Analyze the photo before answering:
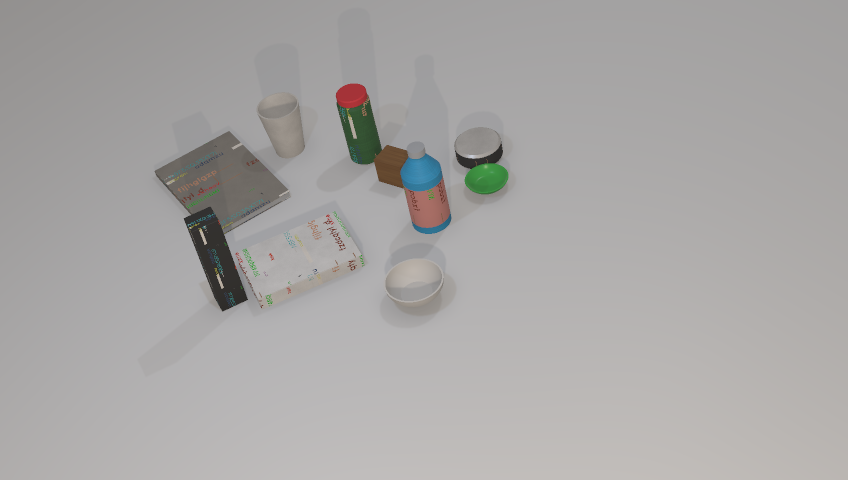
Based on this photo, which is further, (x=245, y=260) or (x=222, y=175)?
(x=222, y=175)

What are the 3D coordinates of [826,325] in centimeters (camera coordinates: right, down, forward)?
(61.0, 13.0, 214.1)

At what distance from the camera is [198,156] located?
2.672 m

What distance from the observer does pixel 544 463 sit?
6.707 ft

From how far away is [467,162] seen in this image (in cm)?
252.1

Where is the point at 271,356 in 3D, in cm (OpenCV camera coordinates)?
(-24.7, 18.9, 228.7)

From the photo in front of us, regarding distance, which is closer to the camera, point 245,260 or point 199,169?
point 245,260

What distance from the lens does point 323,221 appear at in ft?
8.077

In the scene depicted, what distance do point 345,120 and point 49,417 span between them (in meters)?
0.724

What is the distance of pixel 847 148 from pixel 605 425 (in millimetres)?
711

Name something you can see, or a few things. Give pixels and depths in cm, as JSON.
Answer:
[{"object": "box", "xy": [216, 258], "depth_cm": 230.5}, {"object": "block", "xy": [390, 165], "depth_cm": 250.2}]

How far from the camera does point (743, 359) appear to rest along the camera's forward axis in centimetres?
212.1

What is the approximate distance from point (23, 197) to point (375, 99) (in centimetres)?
69.7

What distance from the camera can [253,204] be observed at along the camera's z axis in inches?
100.21

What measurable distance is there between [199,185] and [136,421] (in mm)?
541

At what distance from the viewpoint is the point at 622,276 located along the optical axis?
2.284m

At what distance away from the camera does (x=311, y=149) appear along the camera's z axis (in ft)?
8.700
